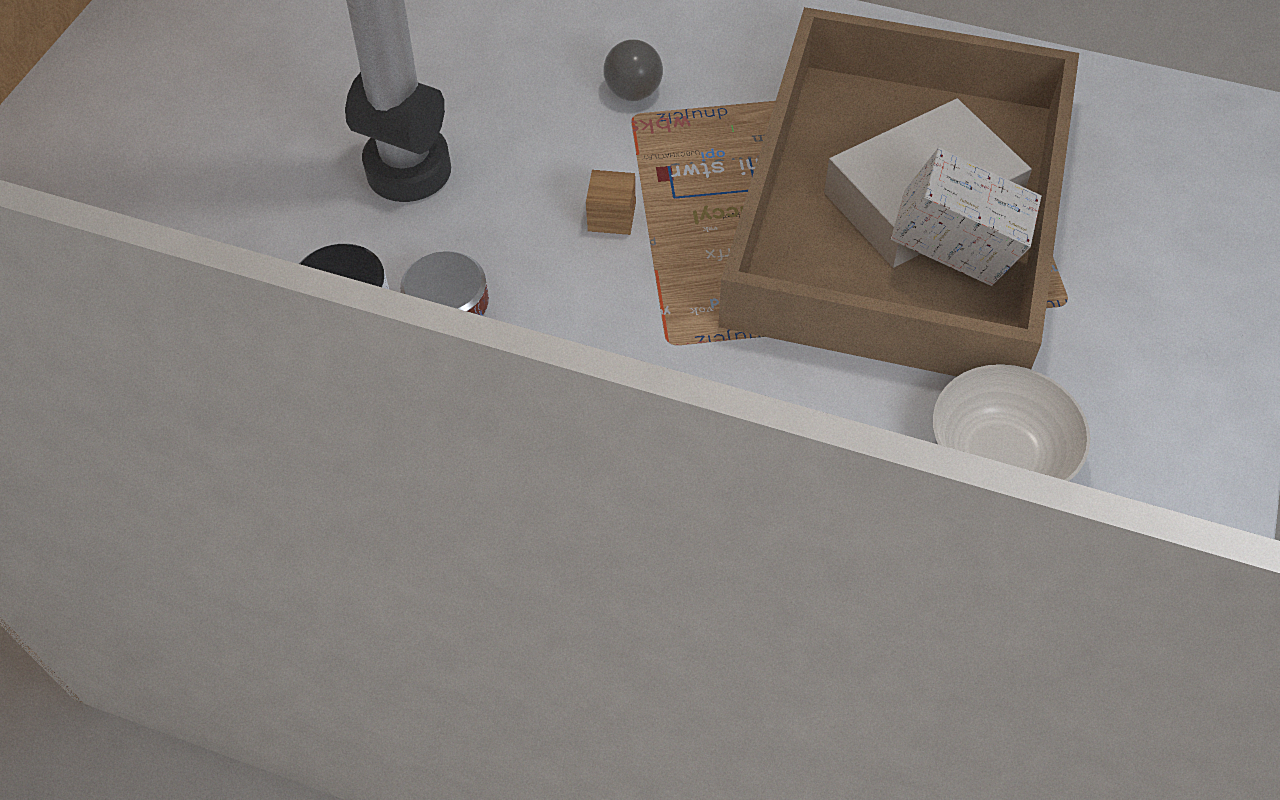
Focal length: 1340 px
Give me the depth of the spot at (1049, 205).
1.31 m
I'd like to know how much farther the ball at pixel (633, 70) is than the box at pixel (966, 217) from where the camera is.
0.20 m
What's the range from the camera to the bowl at pixel (1013, 420)?
1.26 m
